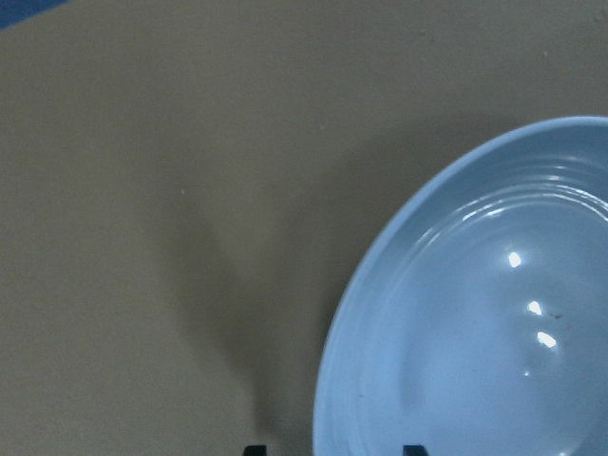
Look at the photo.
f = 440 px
1. Please determine whether point x=495, y=313 is closer to the camera than point x=90, y=288. Answer in JSON.
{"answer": false}
2. how much behind point x=32, y=342 is point x=498, y=228
In cm, please. Answer in JSON.
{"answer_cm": 3.2}
3. Check whether the distance from the camera to point x=594, y=21 is below 10 centimeters. Answer in JSON.
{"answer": false}
4. Give an estimate of the distance between point x=495, y=313 and point x=488, y=108. In cm, please. Answer in JSON.
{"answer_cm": 7.9}
5. What's the z-distance of point x=519, y=42 from the camera? In cm, please. Answer in JSON.
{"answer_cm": 16.7}
6. So how far away from us is point x=488, y=108 in this picture? In cm, please. Answer in JSON.
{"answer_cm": 16.7}
